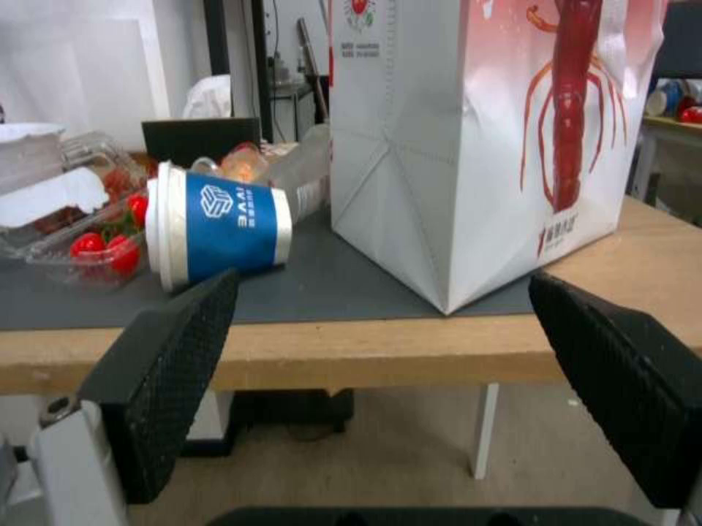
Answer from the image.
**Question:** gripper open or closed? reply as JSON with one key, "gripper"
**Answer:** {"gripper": "open"}

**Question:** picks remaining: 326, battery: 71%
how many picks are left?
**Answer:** 326 picks

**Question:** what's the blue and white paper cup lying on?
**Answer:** the dark grey mat on the table

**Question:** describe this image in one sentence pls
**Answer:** A gripper with two black textured fingers faces a wooden table with a dark grey mat, holding a tipped blue and white paper cup, a large bag with a red crayfish on it, and clear plastic containers with red cherry tomatoes.

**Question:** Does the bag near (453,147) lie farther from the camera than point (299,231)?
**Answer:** No

